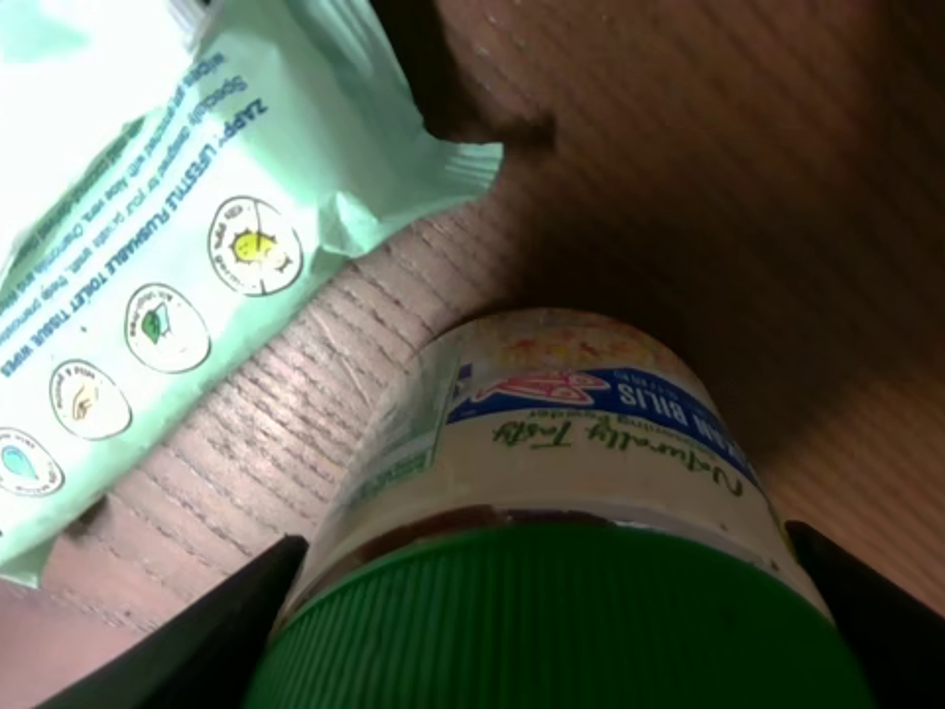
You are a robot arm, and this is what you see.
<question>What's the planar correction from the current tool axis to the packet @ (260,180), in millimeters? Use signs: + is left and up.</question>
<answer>[+33, +58]</answer>
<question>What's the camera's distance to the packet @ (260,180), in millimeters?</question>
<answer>76</answer>
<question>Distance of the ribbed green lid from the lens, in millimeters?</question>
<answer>56</answer>
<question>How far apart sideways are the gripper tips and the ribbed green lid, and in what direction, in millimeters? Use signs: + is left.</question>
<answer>-2</answer>
